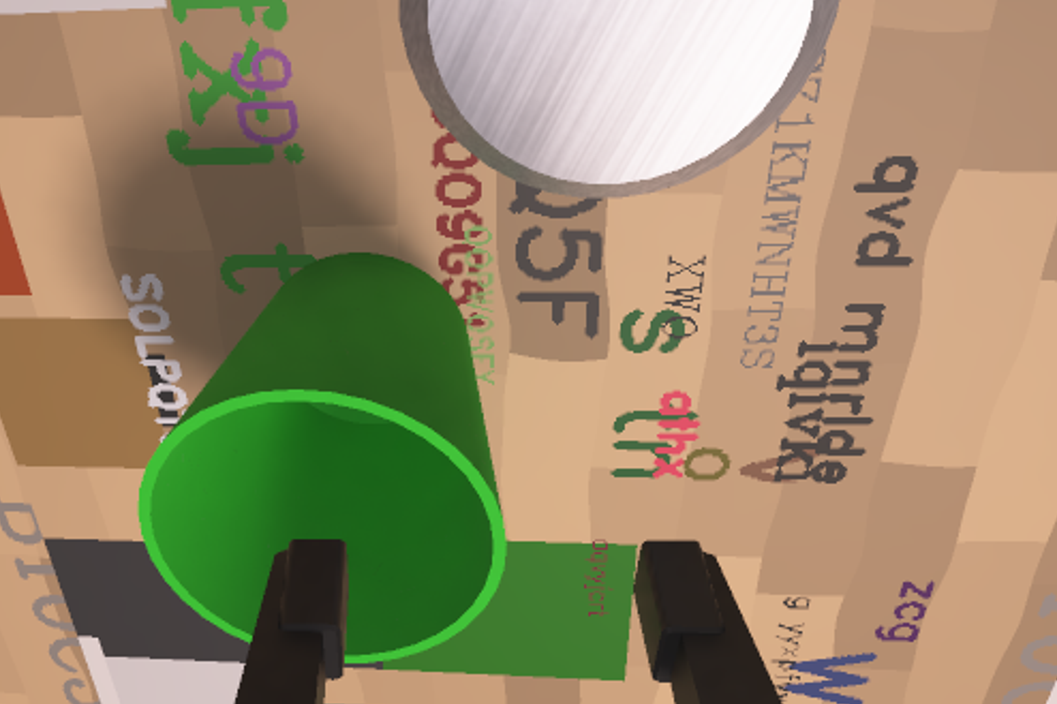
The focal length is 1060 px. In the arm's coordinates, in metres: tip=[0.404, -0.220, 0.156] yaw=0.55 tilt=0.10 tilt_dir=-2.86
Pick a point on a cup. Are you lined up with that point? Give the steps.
Cup: pixel (336, 461)
Spot straight below the gripper: (514, 94)
Error right in the picture ≈ -0.047 m
Error up in the picture ≈ -0.107 m
Picture right, in the arm's axes = (cos(yaw), sin(yaw)) = (cos(0.55), sin(0.55)) = (0.853, 0.523)
Picture up, in the arm's axes = (-sin(yaw), cos(yaw)) = (-0.523, 0.853)
Move = error right × picture right + error up × picture up = -0.047 × (0.853, 0.523) + (-0.107) × (-0.523, 0.853) = (0.016, -0.116) m
Goal = tip + move = (0.404, -0.220) + (0.016, -0.116) = (0.420, -0.336) m
Length of the move = √(0.016² + (-0.116)²) = 0.117 m
Lined up (within 0.02 m)? 0.117 ≥ 0.02, so no
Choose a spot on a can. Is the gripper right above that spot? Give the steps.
Can: pixel (617, 20)
Spot straight below the gripper: (514, 94)
Error right in the picture ≈ 0.011 m
Error up in the picture ≈ 0.059 m
Picture right, in the arm's axes = (cos(yaw), sin(yaw)) = (cos(0.55), sin(0.55)) = (0.853, 0.523)
Picture up, in the arm's axes = (-sin(yaw), cos(yaw)) = (-0.523, 0.853)
Move = error right × picture right + error up × picture up = 0.011 × (0.853, 0.523) + 0.059 × (-0.523, 0.853) = (-0.021, 0.056) m
Goal = tip + move = (0.404, -0.220) + (-0.021, 0.056) = (0.383, -0.164) m
Length of the move = √((-0.021)² + 0.056²) = 0.060 m
Lined up (within 0.02 m)? 0.060 ≥ 0.02, so no
